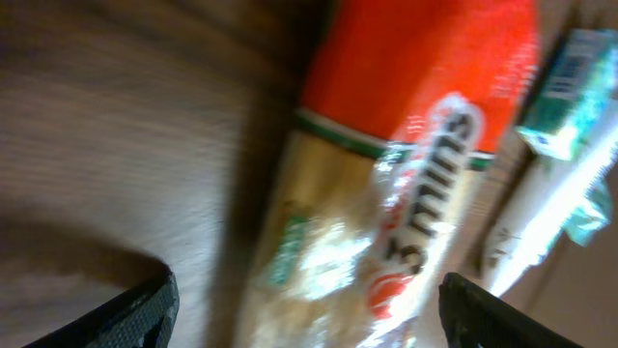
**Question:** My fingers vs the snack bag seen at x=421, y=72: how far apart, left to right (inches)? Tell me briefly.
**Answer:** Close to 1.1 inches to the right.

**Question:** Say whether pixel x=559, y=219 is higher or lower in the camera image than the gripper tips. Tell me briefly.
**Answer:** In the camera image, pixel x=559, y=219 appears higher than the gripper tips.

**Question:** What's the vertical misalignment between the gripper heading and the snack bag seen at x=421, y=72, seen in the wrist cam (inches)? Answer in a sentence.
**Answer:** Go 2.4 inches up.

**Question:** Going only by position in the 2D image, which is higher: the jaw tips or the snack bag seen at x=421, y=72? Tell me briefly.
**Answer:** The snack bag seen at x=421, y=72 is higher in the 2D image.

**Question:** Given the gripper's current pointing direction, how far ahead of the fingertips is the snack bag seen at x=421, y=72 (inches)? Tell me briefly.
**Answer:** The snack bag seen at x=421, y=72: 0.4 inches.

